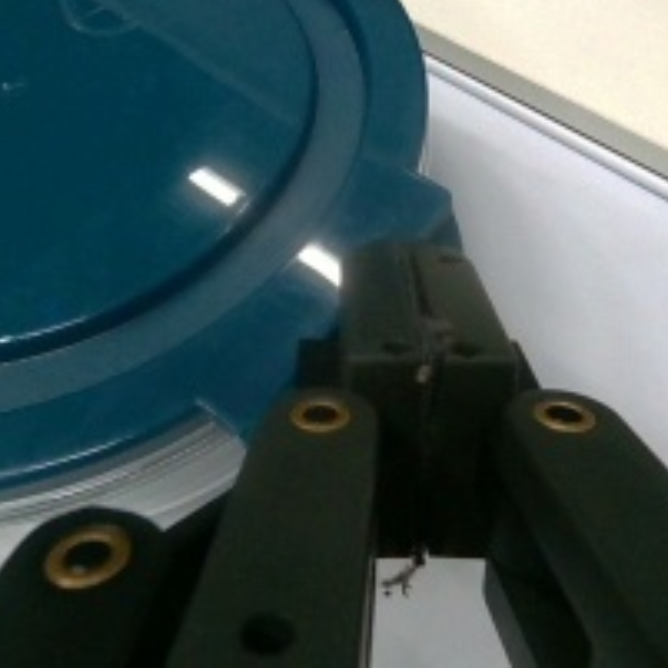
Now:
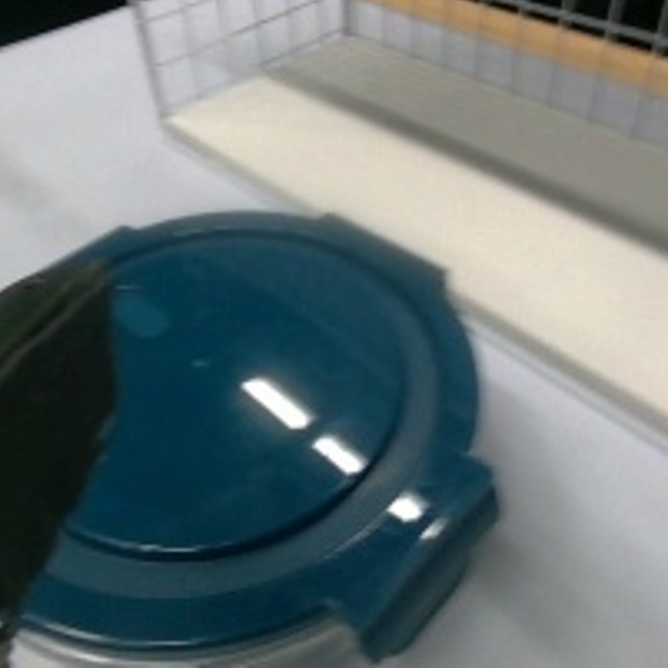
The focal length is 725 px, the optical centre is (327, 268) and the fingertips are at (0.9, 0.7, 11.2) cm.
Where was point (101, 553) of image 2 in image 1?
out of view
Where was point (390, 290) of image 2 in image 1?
out of view
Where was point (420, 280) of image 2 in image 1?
out of view
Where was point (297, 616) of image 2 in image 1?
[158, 425]
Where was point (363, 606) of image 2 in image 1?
[256, 404]
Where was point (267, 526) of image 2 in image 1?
[112, 299]
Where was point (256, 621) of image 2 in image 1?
[98, 437]
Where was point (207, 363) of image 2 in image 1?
[21, 85]
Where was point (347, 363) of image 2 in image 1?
[230, 70]
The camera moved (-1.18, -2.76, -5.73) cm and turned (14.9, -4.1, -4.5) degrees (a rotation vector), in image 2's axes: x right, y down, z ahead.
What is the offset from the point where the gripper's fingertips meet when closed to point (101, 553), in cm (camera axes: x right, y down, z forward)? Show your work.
In image 1: out of view, so can't triangulate
Depth ≈ 16.0 cm
Right of the camera = (x - centre x) × depth / focal length = (101 - 327) × 16.0 / 725 = -5.0 cm
Down from the camera = (y - centre y) × depth / focal length = (553 - 268) × 16.0 / 725 = 6.3 cm
Offset = (right, down, depth) - fingertips = (-5.0, 6.3, 16.0) - (0.9, 0.7, 11.2) = (-5.9, 5.6, 4.8) cm
If I closed now, would that point be between the fingertips? no
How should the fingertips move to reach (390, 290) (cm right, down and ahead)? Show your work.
In image 1: out of view, so can't triangulate
Depth ≈ 21.8 cm
Right of the camera = (x - centre x) × depth / focal length = (390 - 327) × 21.8 / 725 = 1.9 cm
Down from the camera = (y - centre y) × depth / focal length = (290 - 268) × 21.8 / 725 = 0.7 cm
Offset = (right, down, depth) - fingertips = (1.9, 0.7, 21.8) - (0.9, 0.7, 11.2) = (1.0, 0.0, 10.6) cm
If I closed now, would that point be between the fingertips? no
